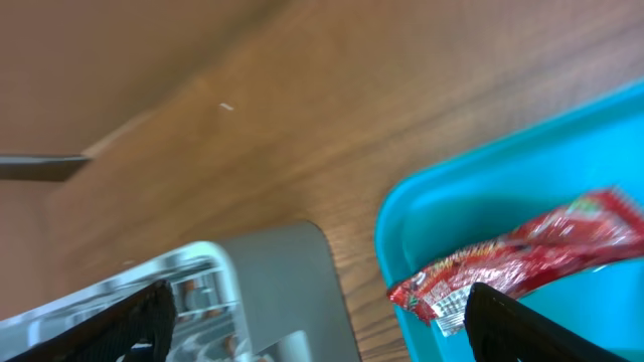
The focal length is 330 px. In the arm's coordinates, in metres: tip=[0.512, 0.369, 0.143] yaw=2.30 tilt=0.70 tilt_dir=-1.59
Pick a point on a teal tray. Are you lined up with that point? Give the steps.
Teal tray: at (459, 202)
Where the gripper would land if it went straight down: (437, 235)
Error right in the image ≈ 0.014 m
Error up in the image ≈ 0.023 m
Image right, in the arm's axes = (cos(yaw), sin(yaw)) = (cos(2.30), sin(2.30)) = (-0.666, 0.746)
Image up, in the arm's axes = (-sin(yaw), cos(yaw)) = (-0.746, -0.666)
Move = error right × image right + error up × image up = 0.014 × (-0.666, 0.746) + 0.023 × (-0.746, -0.666) = (-0.026, -0.005) m
Goal = tip + move = (0.512, 0.369) + (-0.026, -0.005) = (0.486, 0.364) m
Distance to move = √((-0.026)² + (-0.005)²) = 0.026 m
Lined up (within 0.02 m)? 0.026 ≥ 0.02, so no
